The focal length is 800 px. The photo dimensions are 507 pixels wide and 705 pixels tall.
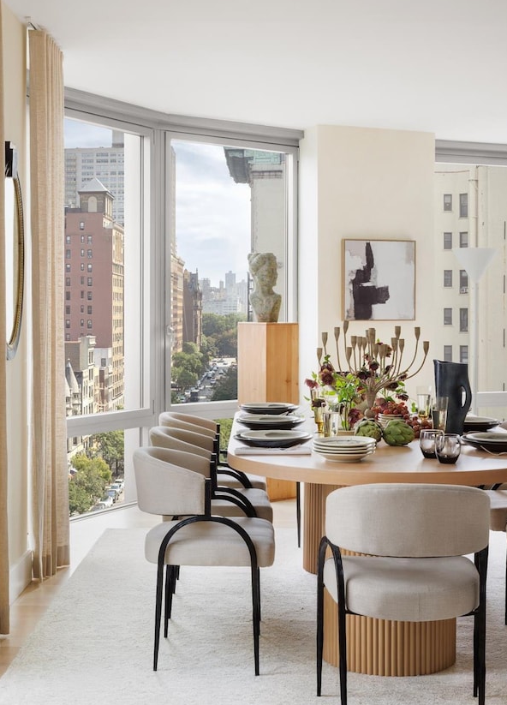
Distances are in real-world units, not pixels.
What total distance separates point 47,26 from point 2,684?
309 centimetres

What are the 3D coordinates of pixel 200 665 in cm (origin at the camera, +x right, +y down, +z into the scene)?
(-20, 120, 305)

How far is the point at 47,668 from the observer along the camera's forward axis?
3014 millimetres

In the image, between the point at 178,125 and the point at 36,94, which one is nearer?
the point at 36,94

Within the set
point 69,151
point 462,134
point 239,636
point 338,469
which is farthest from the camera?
point 462,134

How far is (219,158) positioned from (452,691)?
172 inches

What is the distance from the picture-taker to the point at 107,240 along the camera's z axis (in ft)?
18.2

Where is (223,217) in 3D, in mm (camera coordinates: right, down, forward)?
(-234, -1042, 6145)

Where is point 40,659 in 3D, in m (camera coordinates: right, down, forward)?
(-0.83, 1.20, 3.10)

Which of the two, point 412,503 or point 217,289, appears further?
point 217,289

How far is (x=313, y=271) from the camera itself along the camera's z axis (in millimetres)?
6119

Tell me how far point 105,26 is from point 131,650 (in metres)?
2.99

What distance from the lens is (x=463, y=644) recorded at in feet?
10.7

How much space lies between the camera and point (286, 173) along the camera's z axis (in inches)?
252

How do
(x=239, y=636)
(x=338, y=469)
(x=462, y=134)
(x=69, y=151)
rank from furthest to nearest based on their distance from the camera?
(x=462, y=134) → (x=69, y=151) → (x=239, y=636) → (x=338, y=469)

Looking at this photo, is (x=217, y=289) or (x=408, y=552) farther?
(x=217, y=289)

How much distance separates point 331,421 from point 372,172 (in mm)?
3303

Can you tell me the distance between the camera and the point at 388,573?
102 inches

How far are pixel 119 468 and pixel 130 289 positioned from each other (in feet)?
4.23

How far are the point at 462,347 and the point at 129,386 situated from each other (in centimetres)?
283

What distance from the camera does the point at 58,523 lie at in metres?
4.34

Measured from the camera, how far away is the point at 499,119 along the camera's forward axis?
19.5 feet

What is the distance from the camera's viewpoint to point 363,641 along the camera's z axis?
2965 mm
